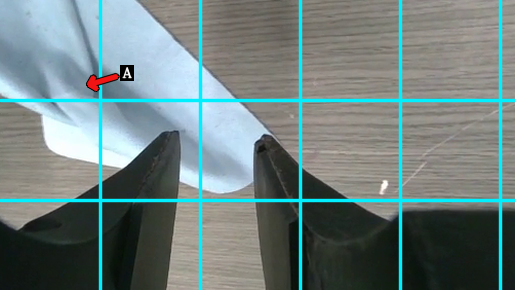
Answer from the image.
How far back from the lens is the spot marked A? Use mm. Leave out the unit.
205

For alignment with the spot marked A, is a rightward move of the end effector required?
no

